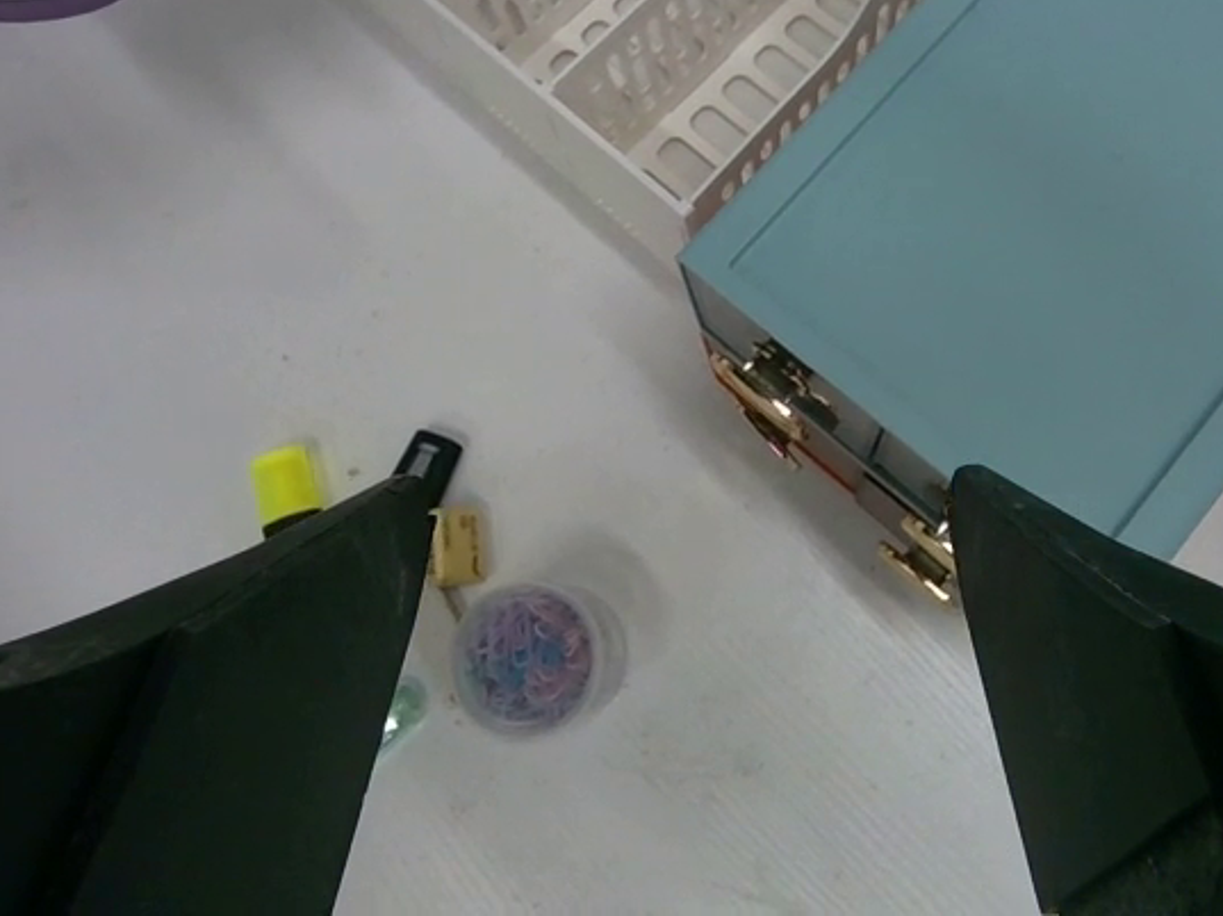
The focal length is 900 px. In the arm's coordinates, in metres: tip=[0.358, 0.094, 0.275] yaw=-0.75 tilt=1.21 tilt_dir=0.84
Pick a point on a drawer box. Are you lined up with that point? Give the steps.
Drawer box: at (1062, 249)
Spot straight below the gripper: (744, 611)
Error right in the image ≈ 0.103 m
Error up in the image ≈ 0.092 m
Image right, in the arm's axes = (cos(yaw), sin(yaw)) = (cos(-0.75), sin(-0.75)) = (0.732, -0.682)
Image up, in the arm's axes = (-sin(yaw), cos(yaw)) = (0.682, 0.732)
Move = error right × image right + error up × image up = 0.103 × (0.732, -0.682) + 0.092 × (0.682, 0.732) = (0.138, -0.003) m
Target = tip + move = (0.358, 0.094) + (0.138, -0.003) = (0.496, 0.091) m
Distance to move = √(0.138² + (-0.003)²) = 0.138 m
Lined up (within 0.02 m)? 0.138 ≥ 0.02, so no
